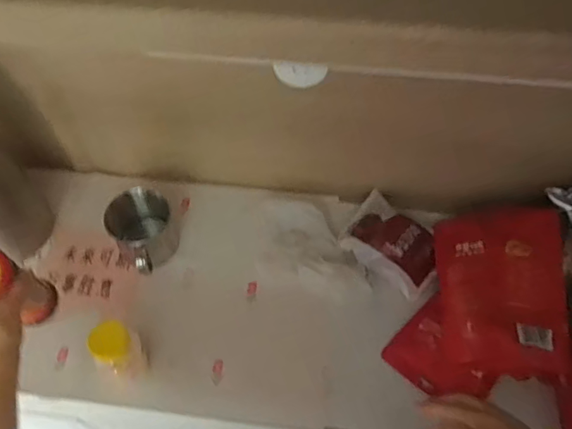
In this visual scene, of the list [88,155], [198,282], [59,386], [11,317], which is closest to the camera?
[11,317]

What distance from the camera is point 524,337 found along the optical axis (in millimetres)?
591

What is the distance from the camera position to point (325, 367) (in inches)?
25.00

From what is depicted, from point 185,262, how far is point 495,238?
0.440 meters

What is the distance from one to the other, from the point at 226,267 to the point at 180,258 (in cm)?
7.1

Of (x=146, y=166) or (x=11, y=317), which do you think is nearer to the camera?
(x=11, y=317)

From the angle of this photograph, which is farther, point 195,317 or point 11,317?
point 195,317

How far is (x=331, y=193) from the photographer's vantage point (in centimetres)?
78.8

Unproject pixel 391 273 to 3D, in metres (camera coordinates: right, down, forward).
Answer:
(0.149, 0.084, 0.686)

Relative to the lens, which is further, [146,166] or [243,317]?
[146,166]

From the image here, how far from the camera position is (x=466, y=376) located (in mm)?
609

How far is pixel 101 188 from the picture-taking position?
775 mm

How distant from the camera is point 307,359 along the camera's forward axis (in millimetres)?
640

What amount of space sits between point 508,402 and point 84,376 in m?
0.560

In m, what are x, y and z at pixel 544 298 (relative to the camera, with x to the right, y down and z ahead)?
(0.321, 0.106, 0.612)

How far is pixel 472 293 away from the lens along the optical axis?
2.115 ft

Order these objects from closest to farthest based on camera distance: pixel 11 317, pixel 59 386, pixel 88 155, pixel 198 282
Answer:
pixel 11 317, pixel 59 386, pixel 198 282, pixel 88 155

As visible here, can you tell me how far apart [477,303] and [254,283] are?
0.302 metres

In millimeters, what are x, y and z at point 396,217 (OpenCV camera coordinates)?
(164, 6, 730)

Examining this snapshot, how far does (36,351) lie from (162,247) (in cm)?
21.9

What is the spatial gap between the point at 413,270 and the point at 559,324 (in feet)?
0.609

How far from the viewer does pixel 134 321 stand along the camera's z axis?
65.4 cm

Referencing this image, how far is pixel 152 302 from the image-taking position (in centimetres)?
66.9
